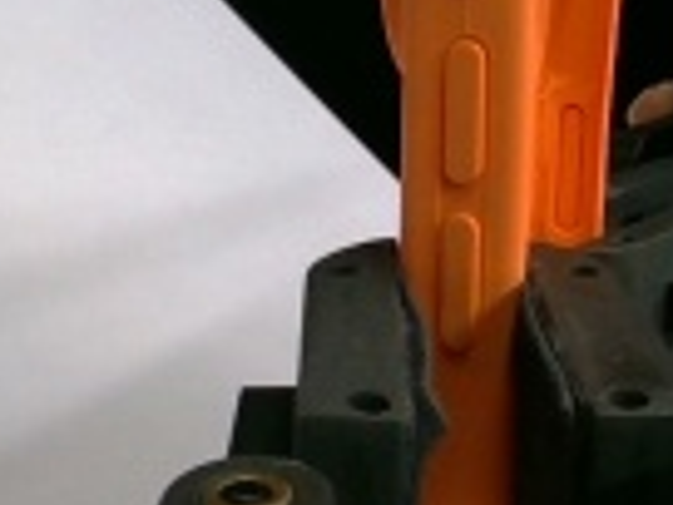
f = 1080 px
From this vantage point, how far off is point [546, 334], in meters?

0.094 meters, roughly.

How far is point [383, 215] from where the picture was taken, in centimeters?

Around 53.3 centimeters.

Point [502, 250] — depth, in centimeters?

The camera is 10.1 centimeters from point [502, 250].

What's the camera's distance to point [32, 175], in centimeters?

36.7 centimeters from the camera.

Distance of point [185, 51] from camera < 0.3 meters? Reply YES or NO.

NO

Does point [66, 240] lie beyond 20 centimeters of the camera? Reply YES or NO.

YES

